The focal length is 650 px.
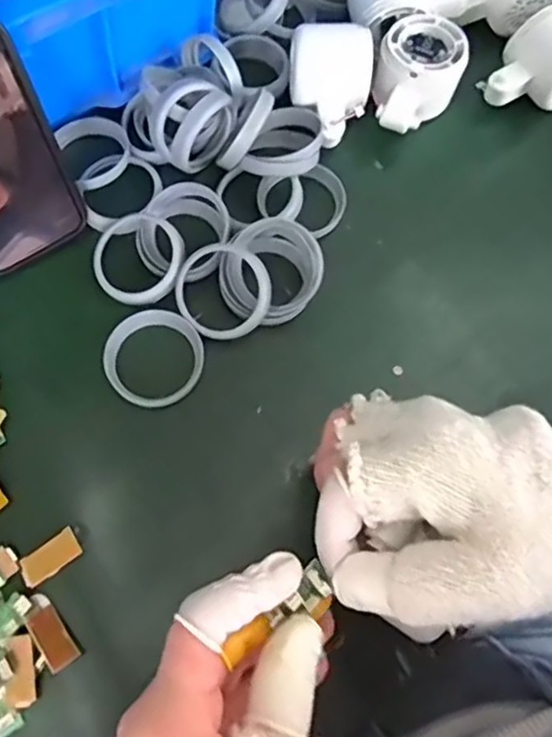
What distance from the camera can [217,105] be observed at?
0.416 meters

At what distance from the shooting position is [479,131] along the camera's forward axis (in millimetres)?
475

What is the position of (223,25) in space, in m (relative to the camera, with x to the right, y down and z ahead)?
(-0.041, -0.269, 0.484)

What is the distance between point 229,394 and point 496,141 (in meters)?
0.270

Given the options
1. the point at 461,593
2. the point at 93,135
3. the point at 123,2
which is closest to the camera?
the point at 461,593

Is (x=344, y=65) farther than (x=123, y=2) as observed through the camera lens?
Yes

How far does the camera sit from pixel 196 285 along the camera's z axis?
1.341 feet

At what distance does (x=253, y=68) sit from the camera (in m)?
0.489

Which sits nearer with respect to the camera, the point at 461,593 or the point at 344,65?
the point at 461,593

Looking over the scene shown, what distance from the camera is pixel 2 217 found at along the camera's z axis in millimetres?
382

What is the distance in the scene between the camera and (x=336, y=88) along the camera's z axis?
1.440 feet

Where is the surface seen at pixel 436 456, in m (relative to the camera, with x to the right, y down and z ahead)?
(0.062, 0.033, 0.266)

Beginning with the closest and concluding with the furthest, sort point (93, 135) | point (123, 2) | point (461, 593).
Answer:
point (461, 593), point (123, 2), point (93, 135)

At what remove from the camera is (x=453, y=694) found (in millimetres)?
439

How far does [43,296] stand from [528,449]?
0.980 feet

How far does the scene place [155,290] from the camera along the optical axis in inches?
15.74

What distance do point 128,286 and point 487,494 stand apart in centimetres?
25.4

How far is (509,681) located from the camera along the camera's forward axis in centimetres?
44.0

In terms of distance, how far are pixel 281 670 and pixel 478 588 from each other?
0.079 m

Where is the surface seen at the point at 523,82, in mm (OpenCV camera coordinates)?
(175, -202, 455)

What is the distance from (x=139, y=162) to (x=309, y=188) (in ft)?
0.397

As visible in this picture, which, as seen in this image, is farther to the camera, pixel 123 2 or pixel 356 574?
pixel 123 2

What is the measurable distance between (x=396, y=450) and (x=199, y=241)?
8.56 inches
